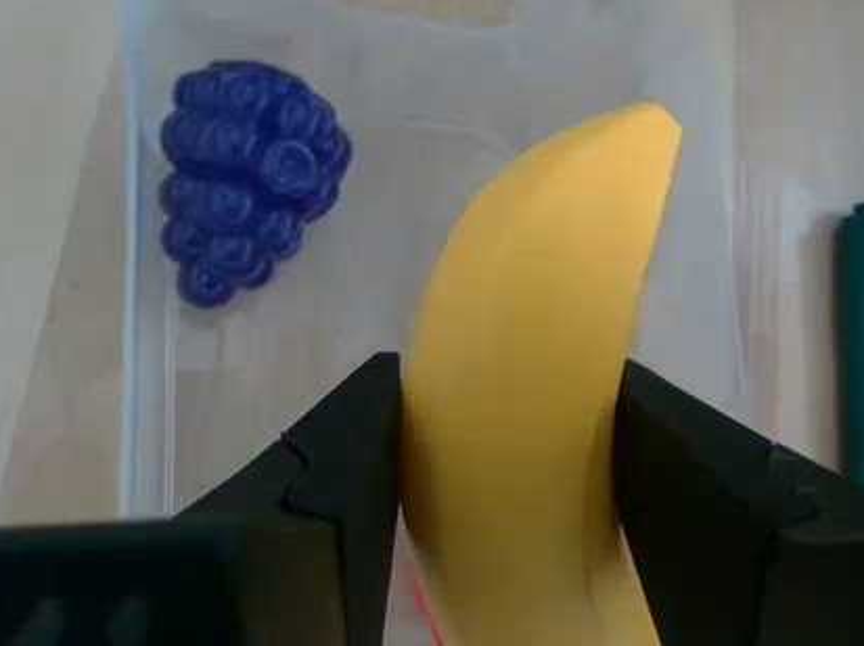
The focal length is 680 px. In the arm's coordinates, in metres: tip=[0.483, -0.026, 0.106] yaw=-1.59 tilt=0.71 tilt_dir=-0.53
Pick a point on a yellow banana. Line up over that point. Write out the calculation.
Yellow banana: pixel (536, 396)
Going straight down, the gripper lands at: (352, 422)
Gap right in the picture: about -0.010 m (measured parallel to the ground, though from here the point appears right of the landing spot)
Gap up in the picture: about -0.003 m
Picture right, in the arm's axes = (cos(yaw), sin(yaw)) = (cos(-1.59), sin(-1.59)) = (-0.019, -1.000)
Picture up, in the arm's axes = (-sin(yaw), cos(yaw)) = (1.000, -0.019)
Move = gap right * picture right + gap up * picture up = -0.010 * (-0.019, -1.000) + (-0.003) * (1.000, -0.019) = (-0.003, 0.010) m
Target = tip + move = (0.483, -0.026) + (-0.003, 0.010) = (0.480, -0.016) m
Length of the move = sqrt((-0.003)^2 + 0.010^2) = 0.010 m
Lined up before the move (within 0.02 m)? 0.010 < 0.02, so yes
